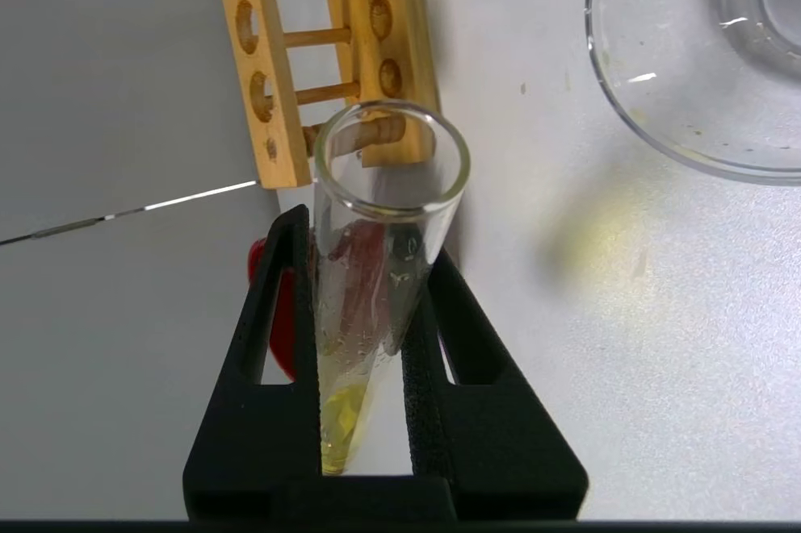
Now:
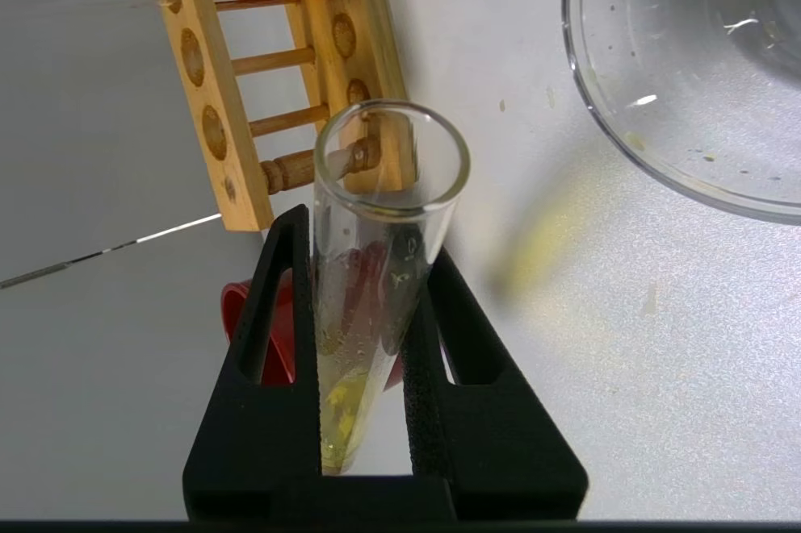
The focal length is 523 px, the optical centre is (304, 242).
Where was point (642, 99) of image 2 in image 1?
[643, 76]
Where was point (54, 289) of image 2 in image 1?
[83, 243]
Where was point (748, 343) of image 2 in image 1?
[721, 301]
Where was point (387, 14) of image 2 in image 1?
[422, 1]
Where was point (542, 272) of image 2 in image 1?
[547, 240]
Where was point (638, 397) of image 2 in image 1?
[624, 353]
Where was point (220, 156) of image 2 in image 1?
[264, 119]
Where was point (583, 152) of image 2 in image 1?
[592, 132]
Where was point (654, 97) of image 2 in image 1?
[653, 75]
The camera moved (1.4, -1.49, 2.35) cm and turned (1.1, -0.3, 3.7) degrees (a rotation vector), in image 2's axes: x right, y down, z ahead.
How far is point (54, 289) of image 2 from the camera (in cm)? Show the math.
In image 1: (83, 243)
Lens distortion: small
Without the rotation = (83, 243) rotated by (-1.1, 0.3, -3.7) degrees = (87, 267)
Shift in x = 87 - 54 = 33 px
Pixels from centre = 87 - 304 = -217 px
Depth = (focal length * move right - pixels from centre * move ahead) / shift = (523 * 1.4 - (-217) * 2.35) / 33 = (732.2 - (-509.95)) / 33 = 1242.15 / 33 = 37.6 cm
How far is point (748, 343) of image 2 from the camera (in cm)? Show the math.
In image 1: (721, 301)
Lens distortion: small
Without the rotation = (721, 301) rotated by (-1.1, 0.3, -3.7) degrees = (730, 284)
Shift in y = 284 - 343 = -59 px
Pixels from centre = 284 - 242 = 42 px
Depth = (focal length * move down - pixels from centre * move ahead) / shift = (523 * (-1.49) - 42 * 2.35) / (-59) = (-779.27 - 98.7) / (-59) = -877.97 / (-59) = 14.9 cm
